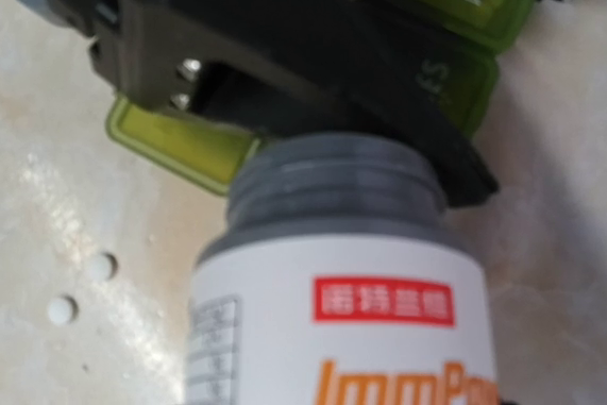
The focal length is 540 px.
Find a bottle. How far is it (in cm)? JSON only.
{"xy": [336, 294], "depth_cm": 6.8}
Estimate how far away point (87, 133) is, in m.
0.156
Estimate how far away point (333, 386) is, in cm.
6.2
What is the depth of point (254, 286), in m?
0.070
